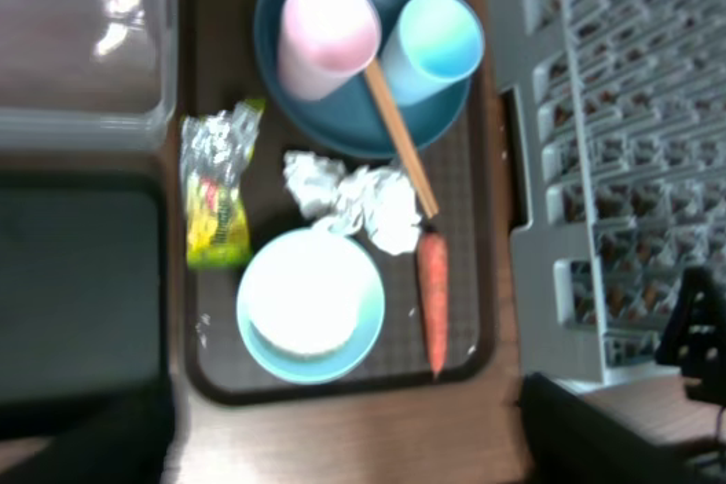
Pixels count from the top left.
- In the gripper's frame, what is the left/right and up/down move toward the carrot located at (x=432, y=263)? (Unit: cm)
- 8.0cm right, 13.2cm down.
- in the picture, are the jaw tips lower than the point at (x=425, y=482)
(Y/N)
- N.
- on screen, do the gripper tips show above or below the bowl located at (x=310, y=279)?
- Below.
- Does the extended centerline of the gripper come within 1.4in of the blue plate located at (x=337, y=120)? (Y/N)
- Y.
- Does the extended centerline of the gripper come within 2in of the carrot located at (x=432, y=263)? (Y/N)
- N.
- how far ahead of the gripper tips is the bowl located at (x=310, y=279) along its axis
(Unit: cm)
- 26.6cm.
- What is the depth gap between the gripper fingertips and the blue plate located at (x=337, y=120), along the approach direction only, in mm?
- 357mm.
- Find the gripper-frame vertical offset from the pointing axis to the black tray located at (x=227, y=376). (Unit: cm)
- 19.7cm down.
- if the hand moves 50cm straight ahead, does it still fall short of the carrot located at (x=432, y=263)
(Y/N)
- N.
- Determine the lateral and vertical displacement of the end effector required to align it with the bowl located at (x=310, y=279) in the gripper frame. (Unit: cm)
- 3.1cm left, 13.4cm down.
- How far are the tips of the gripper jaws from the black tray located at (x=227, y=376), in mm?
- 307mm.
